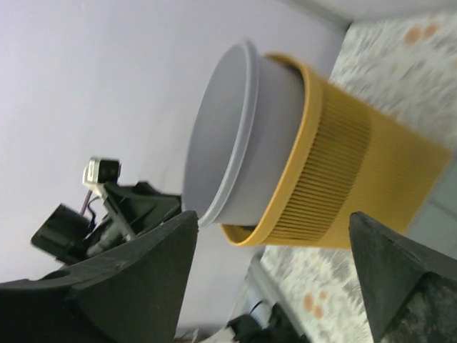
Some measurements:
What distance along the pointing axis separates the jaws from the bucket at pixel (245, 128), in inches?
Roughly 6in.
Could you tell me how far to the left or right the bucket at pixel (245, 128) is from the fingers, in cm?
Approximately 3cm left.
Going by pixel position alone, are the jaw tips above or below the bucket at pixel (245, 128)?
In the picture, the jaw tips are below the bucket at pixel (245, 128).
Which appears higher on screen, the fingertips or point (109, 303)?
In the image, the fingertips appear higher than point (109, 303).
